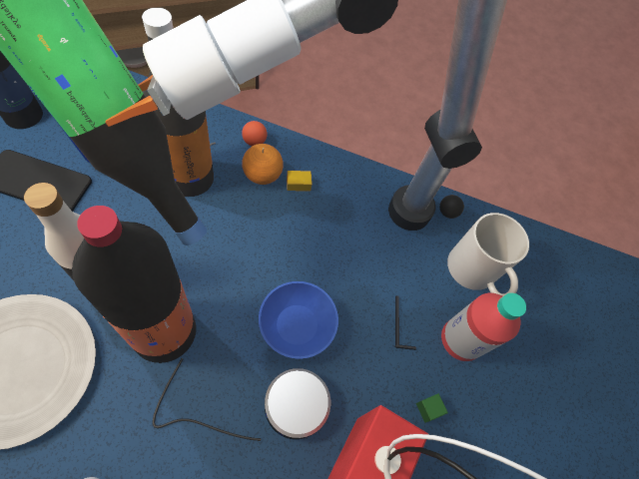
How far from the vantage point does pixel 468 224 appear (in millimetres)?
792

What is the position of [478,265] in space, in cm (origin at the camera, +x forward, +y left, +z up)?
(67.5, -23.2, -3.9)

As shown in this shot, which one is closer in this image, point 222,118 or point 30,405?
point 30,405

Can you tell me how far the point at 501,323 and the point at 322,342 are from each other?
235mm

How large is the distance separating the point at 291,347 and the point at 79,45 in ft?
1.448

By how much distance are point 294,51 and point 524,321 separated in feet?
1.798

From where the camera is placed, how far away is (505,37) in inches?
98.15

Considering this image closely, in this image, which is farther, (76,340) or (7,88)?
(7,88)

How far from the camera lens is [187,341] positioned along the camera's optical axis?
2.012 ft

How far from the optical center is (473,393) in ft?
2.163

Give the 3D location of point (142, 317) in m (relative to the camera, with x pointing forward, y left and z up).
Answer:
(0.461, 0.176, -0.078)

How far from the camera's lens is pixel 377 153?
201.7 centimetres

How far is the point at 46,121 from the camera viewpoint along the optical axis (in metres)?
0.780

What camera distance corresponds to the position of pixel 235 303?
0.676m

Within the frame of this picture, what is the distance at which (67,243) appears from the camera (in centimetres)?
51.5

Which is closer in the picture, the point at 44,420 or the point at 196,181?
the point at 44,420

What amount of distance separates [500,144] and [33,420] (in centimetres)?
207.1
